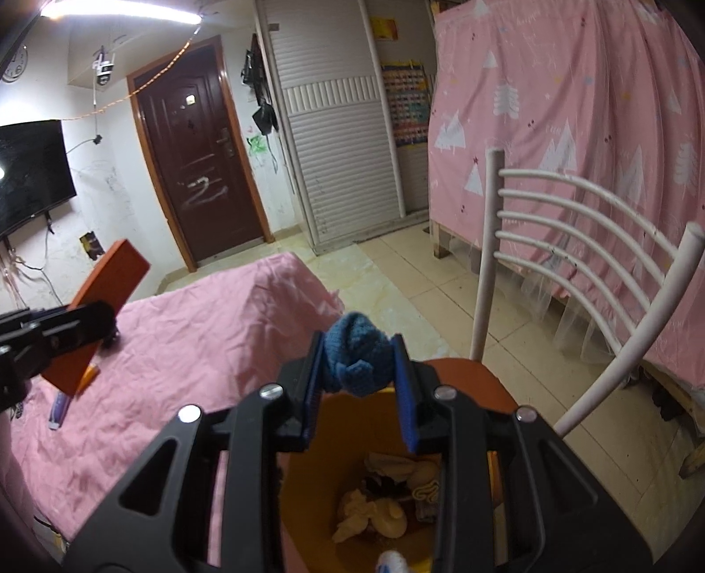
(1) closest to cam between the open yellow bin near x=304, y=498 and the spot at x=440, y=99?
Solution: open yellow bin near x=304, y=498
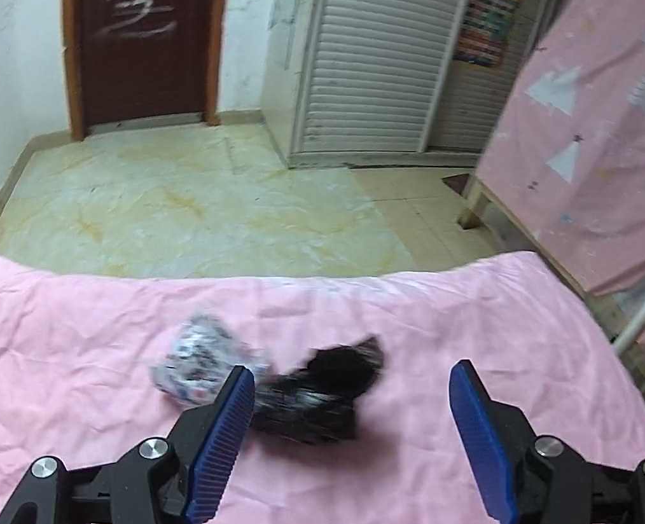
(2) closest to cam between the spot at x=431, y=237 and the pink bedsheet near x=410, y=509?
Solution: pink bedsheet near x=410, y=509
